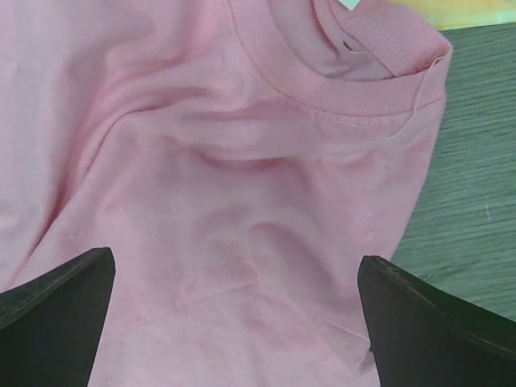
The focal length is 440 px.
Prompt: If I push the pink t-shirt near <170, 103> from its right side, will it move away from the centre or toward the centre of the photo?
Response: Away from the centre.

Prompt: Is the pink t-shirt near <170, 103> closer to the image's right edge than to its left edge?
Response: No.

